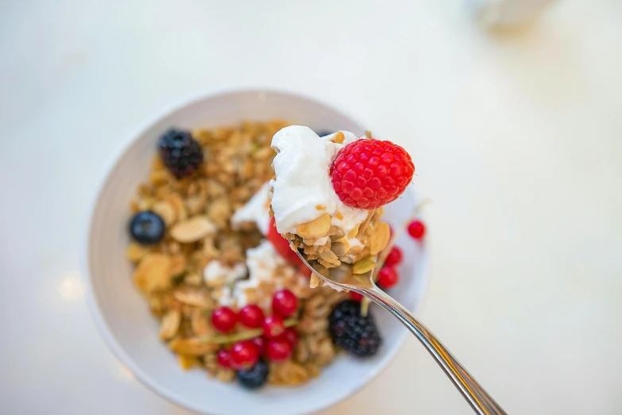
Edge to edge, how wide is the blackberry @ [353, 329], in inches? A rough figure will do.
1 in

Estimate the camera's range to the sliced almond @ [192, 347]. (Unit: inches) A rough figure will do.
11 in

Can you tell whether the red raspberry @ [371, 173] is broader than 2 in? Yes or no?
No

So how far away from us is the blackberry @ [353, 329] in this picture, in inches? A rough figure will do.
10 in

